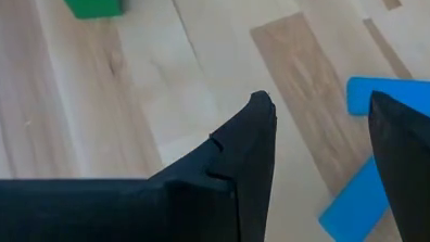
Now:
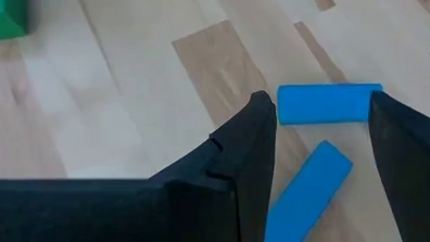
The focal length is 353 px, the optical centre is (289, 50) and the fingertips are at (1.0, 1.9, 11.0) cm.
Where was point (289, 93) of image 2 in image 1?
[359, 85]
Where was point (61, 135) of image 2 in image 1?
[151, 107]
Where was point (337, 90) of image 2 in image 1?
[404, 86]
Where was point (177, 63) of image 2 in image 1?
[254, 50]
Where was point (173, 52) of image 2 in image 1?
[250, 39]
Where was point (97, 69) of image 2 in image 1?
[182, 50]
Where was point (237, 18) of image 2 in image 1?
[309, 11]
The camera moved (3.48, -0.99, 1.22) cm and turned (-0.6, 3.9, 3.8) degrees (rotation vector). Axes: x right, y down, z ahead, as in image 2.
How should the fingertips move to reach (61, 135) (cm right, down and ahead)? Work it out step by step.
Same point in image 1: (151, 107)
Lens distortion: small
With the camera's turn undone = (151, 107) rotated by (0.6, -3.9, -3.8) degrees = (127, 115)
Shift in x = 127 - 61 = 66 px
Pixels from centre = 127 - 289 = -162 px
Depth = (focal length * move right - pixels from centre * move ahead) / shift = (353 * 3.48 - (-162) * 1.22) / 66 = (1228.44 - (-197.64)) / 66 = 1426.08 / 66 = 21.6 cm
Right of the camera ~ -14.1 cm
Down from the camera ~ 5.3 cm
Offset = (right, down, depth) - fingertips = (-14.1, 5.3, 21.6) - (1.0, 1.9, 11.0) = (-15.1, 3.4, 10.6) cm
Between the fingers? no
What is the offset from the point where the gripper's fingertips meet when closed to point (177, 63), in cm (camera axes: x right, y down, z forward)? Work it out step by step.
Same point in image 1: (254, 50)
Lens distortion: small
With the camera's turn undone = (254, 50) rotated by (0.6, -3.9, -3.8) degrees = (230, 49)
Shift in x = 230 - 177 = 53 px
Pixels from centre = 230 - 289 = -59 px
Depth = (focal length * move right - pixels from centre * move ahead) / shift = (353 * 3.48 - (-59) * 1.22) / 53 = (1228.44 - (-71.98)) / 53 = 1300.42 / 53 = 24.5 cm
Right of the camera = (x - centre x) * depth / focal length = (177 - 289) * 24.5 / 353 = -7.8 cm
Down from the camera = (y - centre y) * depth / focal length = (63 - 50) * 24.5 / 353 = 0.9 cm
Offset = (right, down, depth) - fingertips = (-7.8, 0.9, 24.5) - (1.0, 1.9, 11.0) = (-8.8, -1.0, 13.5) cm
Between the fingers? no
